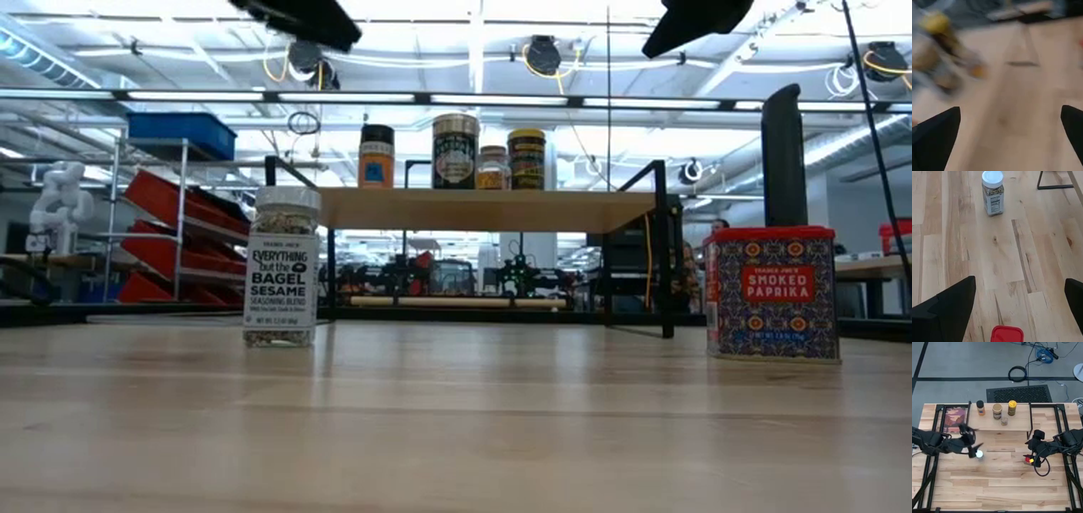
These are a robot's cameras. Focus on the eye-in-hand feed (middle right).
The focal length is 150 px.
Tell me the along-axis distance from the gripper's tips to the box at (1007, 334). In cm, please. 7.6
